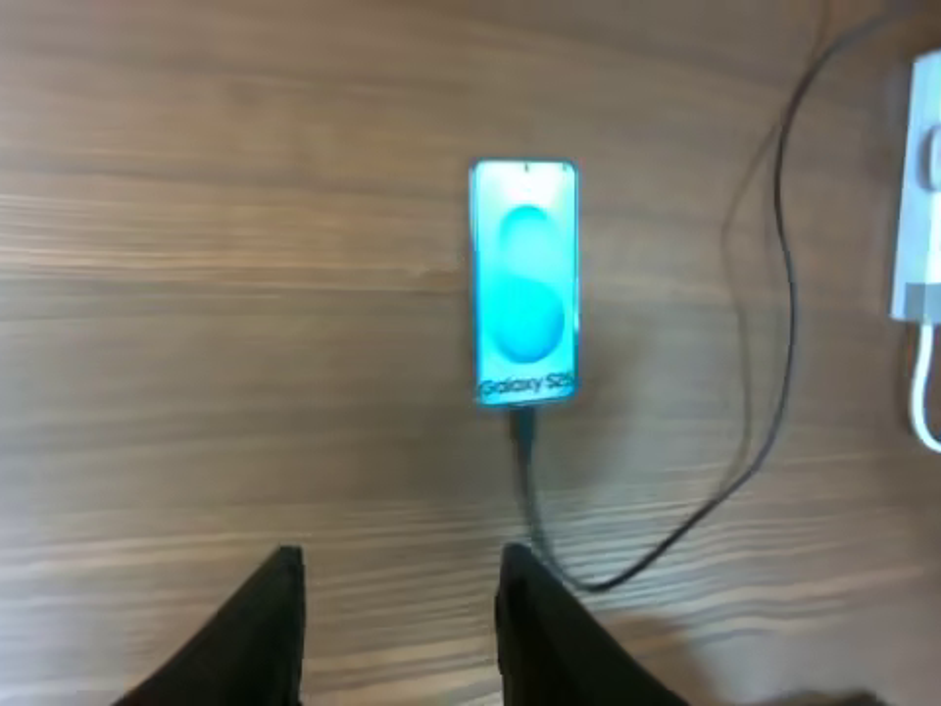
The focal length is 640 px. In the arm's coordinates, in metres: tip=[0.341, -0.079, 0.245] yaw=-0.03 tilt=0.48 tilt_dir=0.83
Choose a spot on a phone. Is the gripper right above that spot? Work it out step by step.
Phone: pixel (526, 193)
Where the gripper would land: (248, 373)
Gap right in the image ~ 0.159 m
Gap up in the image ~ 0.103 m
Image right, in the arm's axes = (cos(yaw), sin(yaw)) = (cos(-0.03), sin(-0.03)) = (1.000, -0.030)
Image up, in the arm's axes = (-sin(yaw), cos(yaw)) = (0.030, 1.000)
Move = gap right * image right + gap up * image up = 0.159 * (1.000, -0.030) + 0.103 * (0.030, 1.000) = (0.162, 0.098) m
Goal = tip + move = (0.341, -0.079) + (0.162, 0.098) = (0.503, 0.019) m
Distance to move = sqrt(0.162**2 + 0.098**2) = 0.189 m
Lined up (within 0.02 m)? 0.189 >= 0.02, so no
